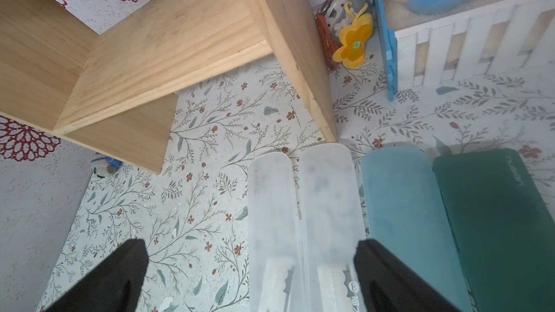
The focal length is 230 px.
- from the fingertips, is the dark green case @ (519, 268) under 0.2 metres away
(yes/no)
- no
